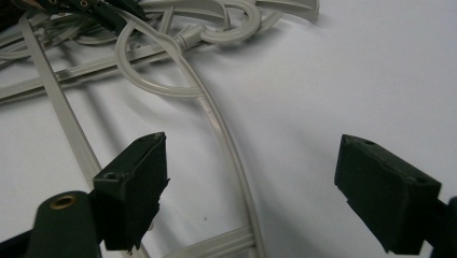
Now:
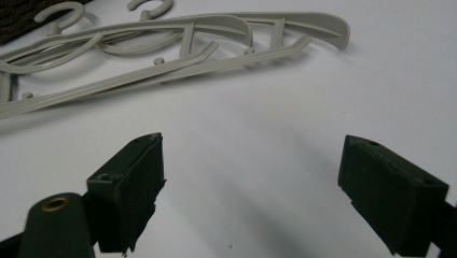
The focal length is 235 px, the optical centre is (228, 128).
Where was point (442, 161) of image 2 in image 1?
[409, 122]
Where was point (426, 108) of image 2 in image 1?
[395, 72]
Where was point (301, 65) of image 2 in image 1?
[273, 41]
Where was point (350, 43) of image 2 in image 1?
[321, 15]
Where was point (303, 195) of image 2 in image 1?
[275, 164]
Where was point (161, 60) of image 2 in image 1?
[136, 45]
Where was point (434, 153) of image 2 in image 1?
[403, 115]
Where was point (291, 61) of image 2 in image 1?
[264, 38]
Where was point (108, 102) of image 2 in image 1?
[84, 92]
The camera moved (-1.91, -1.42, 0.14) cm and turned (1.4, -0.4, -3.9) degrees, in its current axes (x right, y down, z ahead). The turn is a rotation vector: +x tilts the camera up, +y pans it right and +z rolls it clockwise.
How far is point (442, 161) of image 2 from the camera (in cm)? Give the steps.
In image 1: (409, 122)
Lens distortion: small
Corrected for the turn = (409, 122) rotated by (-1.4, 0.4, 3.9) degrees = (411, 140)
Disparity in x = 411 - 442 = -31 px
Pixels from centre = 411 - 228 = 183 px
Depth = (focal length * move right - pixels from centre * move ahead) / disparity = (235 * (-1.91) - 183 * 0.14) / (-31) = (-448.85 - 25.62) / (-31) = -474.47 / (-31) = 15.3 cm
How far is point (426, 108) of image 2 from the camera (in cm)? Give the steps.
In image 1: (395, 72)
Lens distortion: small
Corrected for the turn = (395, 72) rotated by (-1.4, 0.4, 3.9) degrees = (400, 89)
Disparity in x = 400 - 426 = -26 px
Pixels from centre = 400 - 228 = 172 px
Depth = (focal length * move right - pixels from centre * move ahead) / disparity = (235 * (-1.91) - 172 * 0.14) / (-26) = (-448.85 - 24.08) / (-26) = -472.93 / (-26) = 18.2 cm
